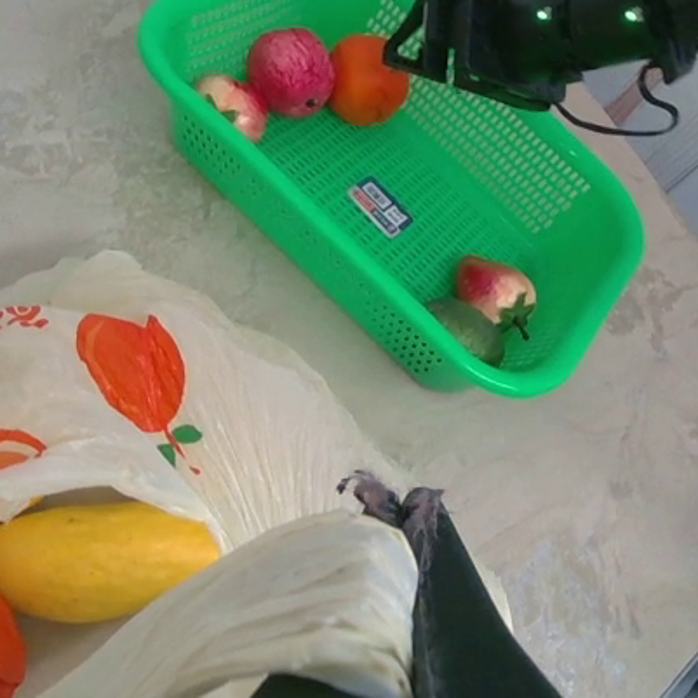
Prompt: is the red fruit seen at <291, 73> thinner than 10 cm across
Response: Yep

Prompt: how far the bag seen at <94, 375> from the red fruit seen at <291, 73>
Tell me briefly.
Response: Looks like 33.7 cm.

Prompt: Hey, which is nearer the camera, the orange fruit seen at <369, 93> or the bag? Tell me briefly.
Response: The bag, by the look of it.

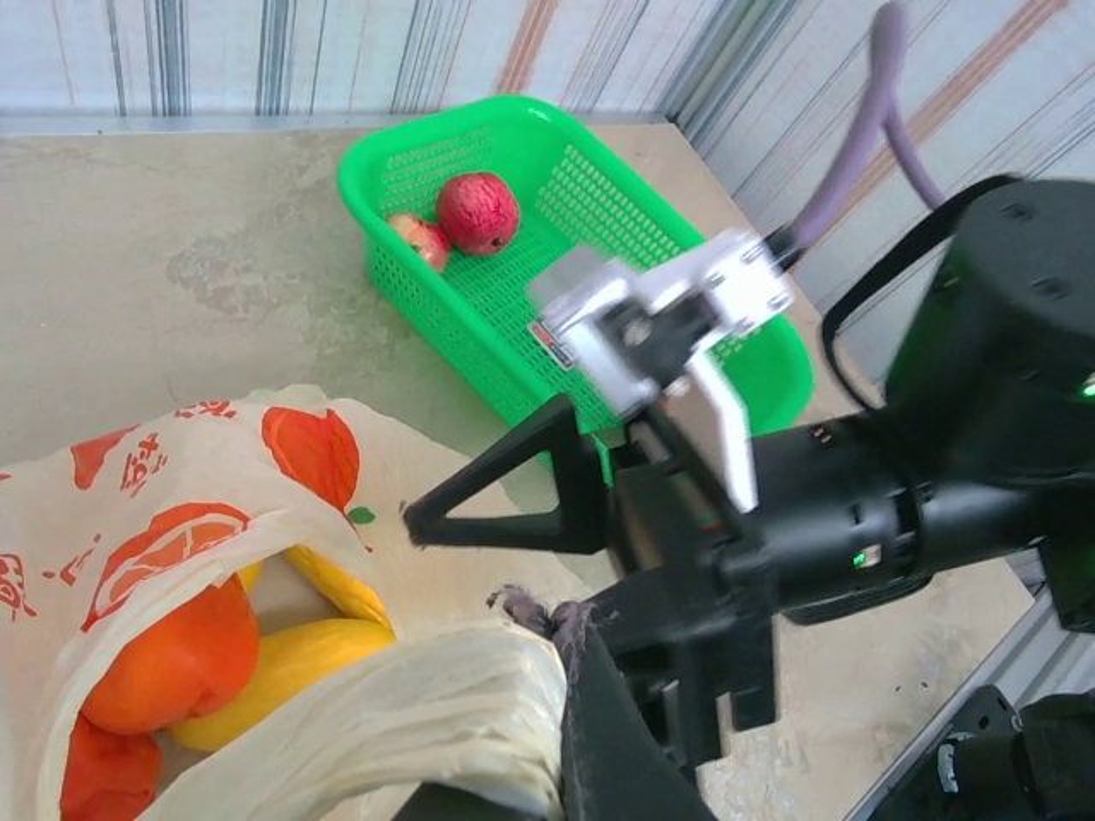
Prompt: how far the red fruit seen at <476, 206> from the green basket seen at <579, 195>
Tell me briefly.
Response: Looks like 12.4 cm.

Prompt: Hey, which is nearer the camera, the bag or the red fruit seen at <476, 206>? Tell me briefly.
Response: The bag, by the look of it.

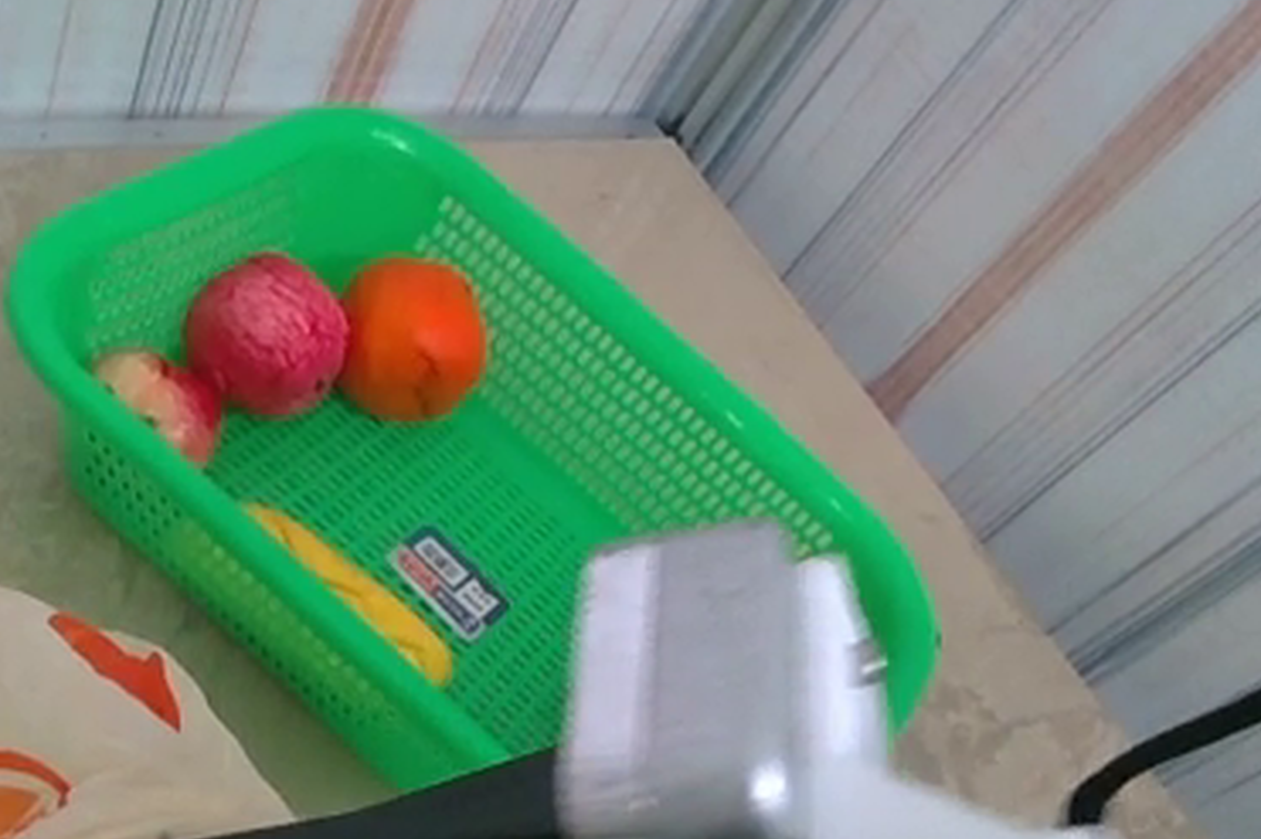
Prompt: how far the green basket seen at <599, 429> from the fruit seen at <270, 324>
Tell me briefly.
Response: Looks like 17.6 cm.

Prompt: Hey, which is nearer the camera, the green basket or the fruit seen at <270, 324>? Tell me briefly.
Response: The fruit, by the look of it.

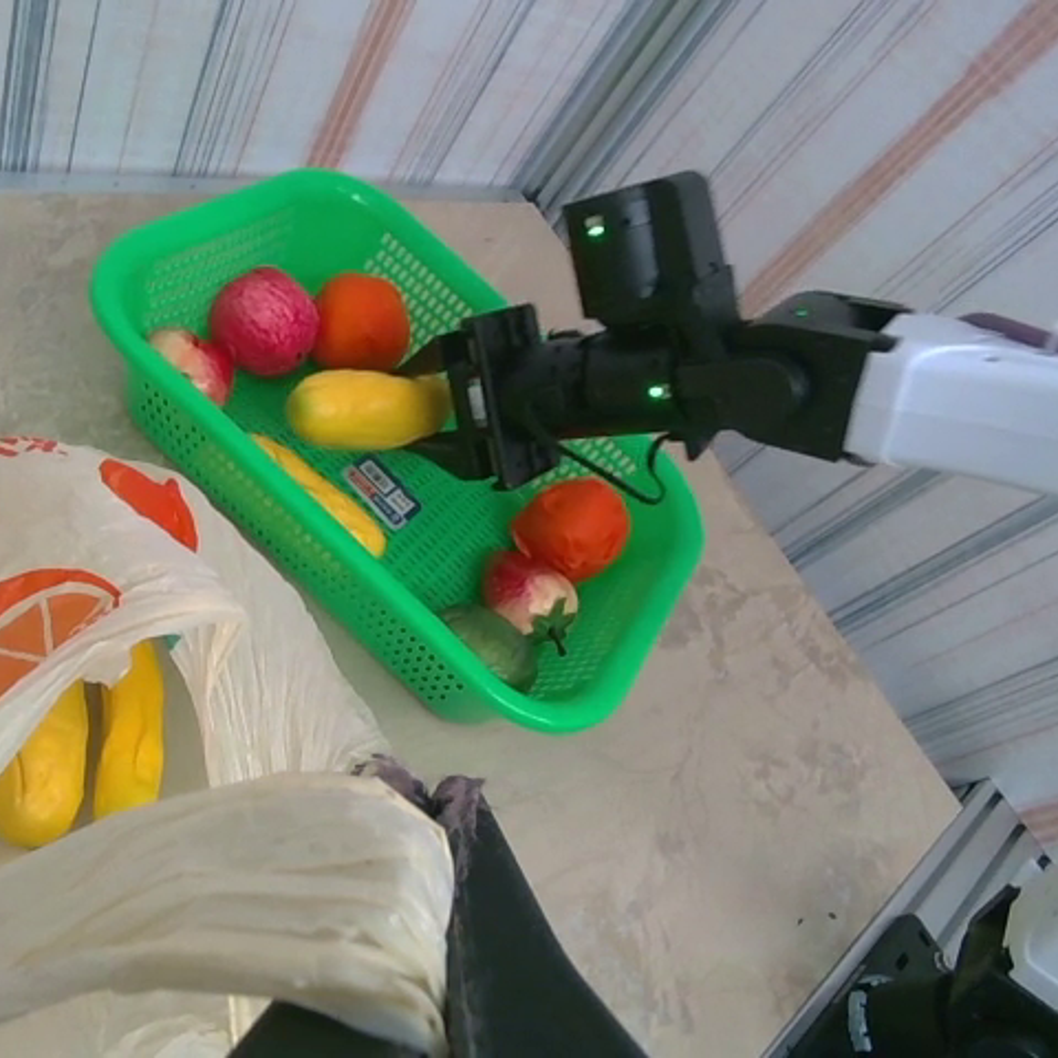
Prompt: how far the green basket seen at <307, 221> from the fruit seen at <263, 318>
Tell me briefly.
Response: Looks like 10.1 cm.

